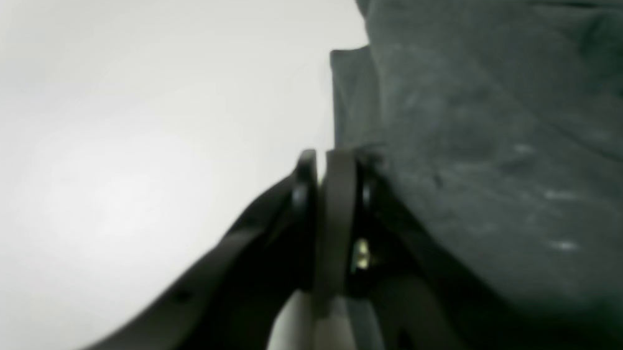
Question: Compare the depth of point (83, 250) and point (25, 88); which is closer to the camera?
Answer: point (83, 250)

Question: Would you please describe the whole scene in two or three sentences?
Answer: A piece of dark grey fabric lies on the right side of a plain, pale surface. Dark, blurry gripper fingers reach in from the bottom and meet at the edge of the fabric. The left side of the view is empty apart from the pale surface.

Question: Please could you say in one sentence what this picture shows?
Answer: The picture shows a close-up of a dark gripper at the edge of a dark grey cloth lying on a pale surface.

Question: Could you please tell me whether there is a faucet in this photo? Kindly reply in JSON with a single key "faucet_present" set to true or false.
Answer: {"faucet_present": false}

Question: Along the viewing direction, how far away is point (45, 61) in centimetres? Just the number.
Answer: 17.7

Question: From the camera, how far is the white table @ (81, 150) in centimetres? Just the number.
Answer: 16.3

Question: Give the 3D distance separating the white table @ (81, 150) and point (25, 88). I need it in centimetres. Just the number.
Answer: 4.7

